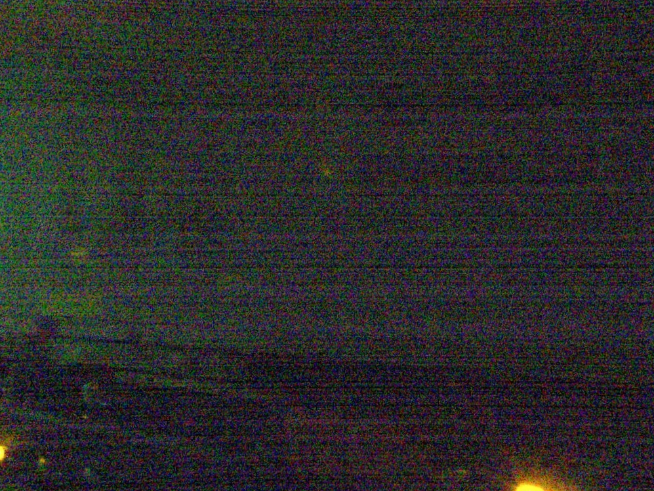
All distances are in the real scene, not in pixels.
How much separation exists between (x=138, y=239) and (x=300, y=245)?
0.81 m

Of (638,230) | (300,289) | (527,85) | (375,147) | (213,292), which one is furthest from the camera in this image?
(213,292)

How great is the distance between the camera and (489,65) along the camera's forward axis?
1.71m

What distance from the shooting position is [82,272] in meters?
2.85

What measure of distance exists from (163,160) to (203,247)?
39cm

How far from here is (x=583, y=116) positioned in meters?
1.51

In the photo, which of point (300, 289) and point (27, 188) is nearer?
point (300, 289)

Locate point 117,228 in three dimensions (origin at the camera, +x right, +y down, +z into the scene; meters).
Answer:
(-0.85, -0.07, 2.75)

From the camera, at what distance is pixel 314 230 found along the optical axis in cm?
211

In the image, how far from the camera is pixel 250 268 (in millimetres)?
2258

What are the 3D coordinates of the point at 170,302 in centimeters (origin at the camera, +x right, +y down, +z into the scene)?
(-59, 21, 251)

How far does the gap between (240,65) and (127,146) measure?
2.17 ft

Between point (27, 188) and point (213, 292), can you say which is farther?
point (27, 188)

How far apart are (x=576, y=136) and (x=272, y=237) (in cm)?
108

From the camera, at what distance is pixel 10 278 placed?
314 centimetres

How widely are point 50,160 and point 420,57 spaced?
1.88 meters

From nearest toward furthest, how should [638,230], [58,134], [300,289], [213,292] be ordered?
[638,230], [300,289], [213,292], [58,134]

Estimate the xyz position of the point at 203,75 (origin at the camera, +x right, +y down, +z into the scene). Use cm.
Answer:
(-45, -60, 245)

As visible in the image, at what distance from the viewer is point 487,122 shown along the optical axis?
1697 mm

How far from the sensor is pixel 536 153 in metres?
1.59

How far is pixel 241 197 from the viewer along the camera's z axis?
2.30m

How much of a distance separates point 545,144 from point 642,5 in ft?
1.20

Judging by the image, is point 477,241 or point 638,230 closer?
point 638,230
